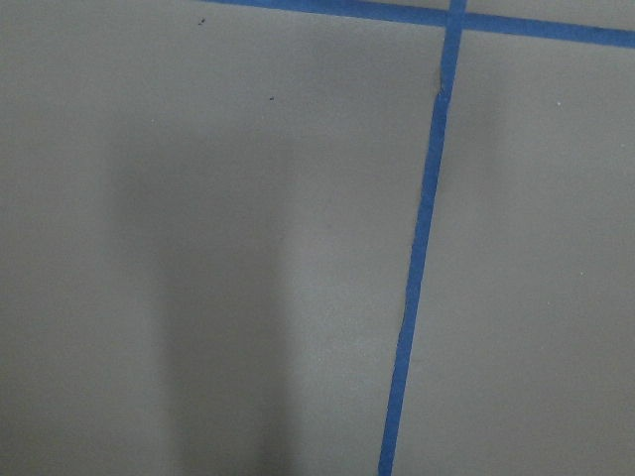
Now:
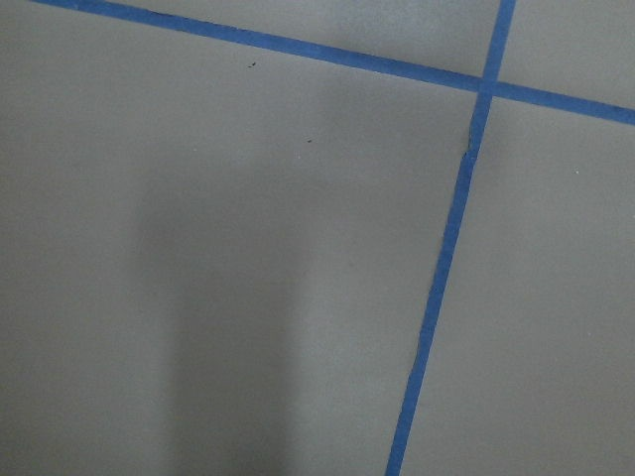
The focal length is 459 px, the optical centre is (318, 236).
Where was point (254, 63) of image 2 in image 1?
[203, 20]
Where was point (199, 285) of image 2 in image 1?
[175, 261]
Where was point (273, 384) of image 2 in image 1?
[261, 354]
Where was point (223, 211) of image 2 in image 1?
[190, 182]
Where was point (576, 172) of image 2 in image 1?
[558, 103]
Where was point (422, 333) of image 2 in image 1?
[408, 289]
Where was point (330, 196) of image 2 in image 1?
[300, 155]
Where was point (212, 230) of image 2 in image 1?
[181, 203]
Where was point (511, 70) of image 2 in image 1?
[479, 0]
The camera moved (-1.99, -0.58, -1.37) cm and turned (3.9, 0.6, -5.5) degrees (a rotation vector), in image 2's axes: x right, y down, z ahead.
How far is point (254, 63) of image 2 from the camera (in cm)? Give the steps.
Same point in image 1: (203, 20)
Lens distortion: small
Corrected for the turn = (203, 20) rotated by (-3.9, -0.6, 5.5) degrees = (221, 47)
Shift in x = 221 - 254 = -33 px
Pixels from centre = 221 - 318 = -97 px
Depth = (focal length × move right - pixels from centre × move ahead) / shift = (459 × (-1.99) - (-97) × (-1.37)) / (-33) = (-913.41 - 132.89) / (-33) = -1046.3 / (-33) = 31.7 cm
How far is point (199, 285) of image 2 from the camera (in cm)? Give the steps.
Same point in image 1: (175, 261)
Lens distortion: small
Corrected for the turn = (175, 261) rotated by (-3.9, -0.6, 5.5) degrees = (166, 278)
Shift in x = 166 - 199 = -33 px
Pixels from centre = 166 - 318 = -152 px
Depth = (focal length × move right - pixels from centre × move ahead) / shift = (459 × (-1.99) - (-152) × (-1.37)) / (-33) = (-913.41 - 208.24) / (-33) = -1121.65 / (-33) = 34.0 cm
